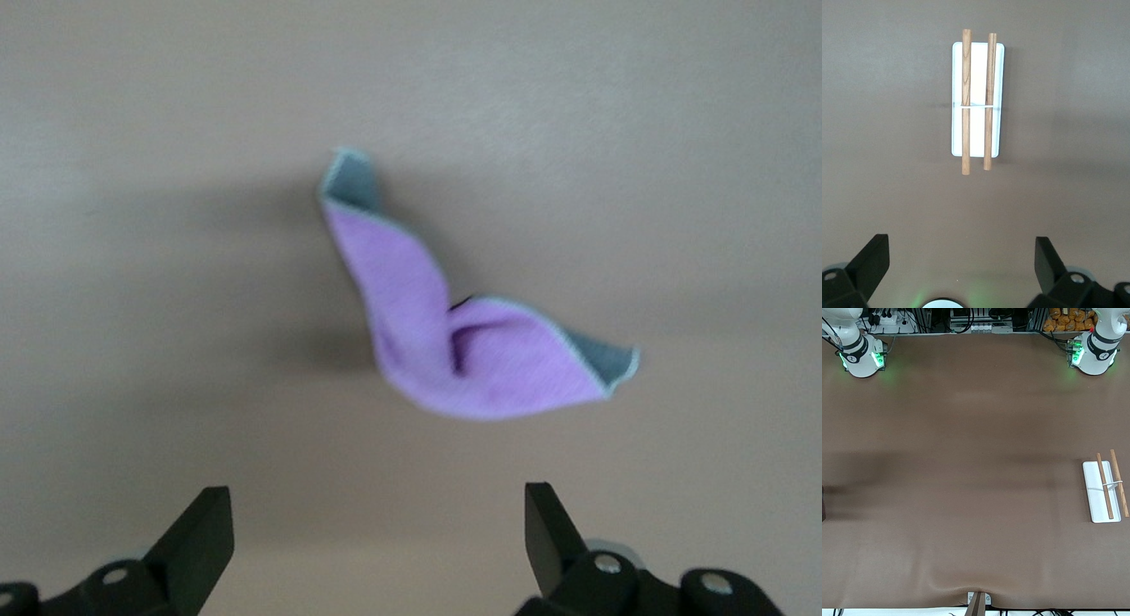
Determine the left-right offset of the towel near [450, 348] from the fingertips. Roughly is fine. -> 4 cm to the right
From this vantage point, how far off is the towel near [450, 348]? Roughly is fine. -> 33 cm
